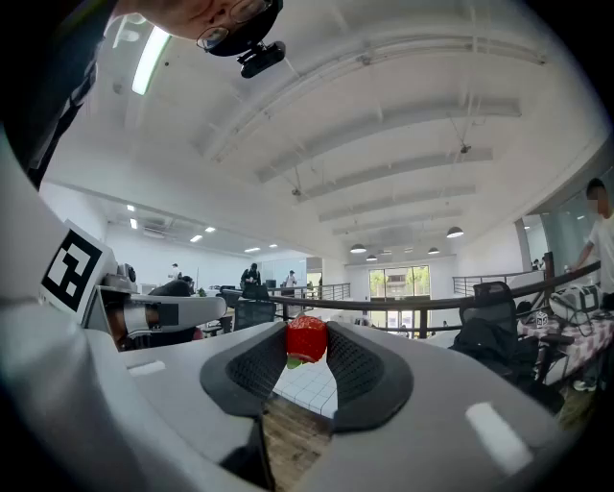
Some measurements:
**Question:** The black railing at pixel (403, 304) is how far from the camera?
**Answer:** ~0.990 m.

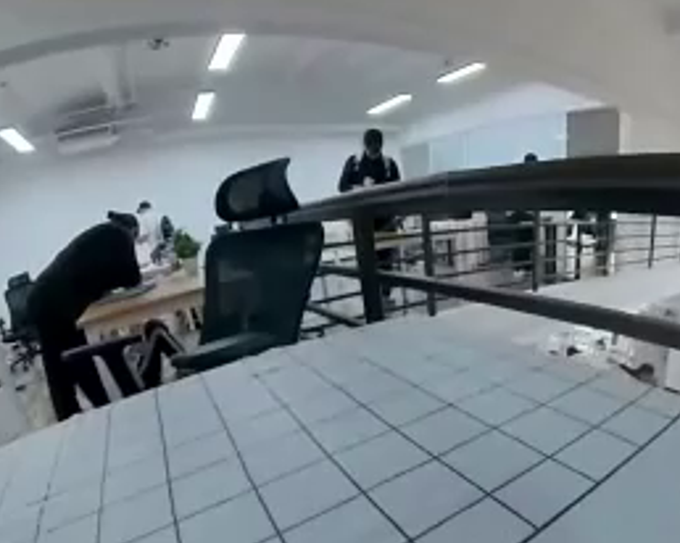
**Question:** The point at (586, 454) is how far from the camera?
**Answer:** ~0.248 m.

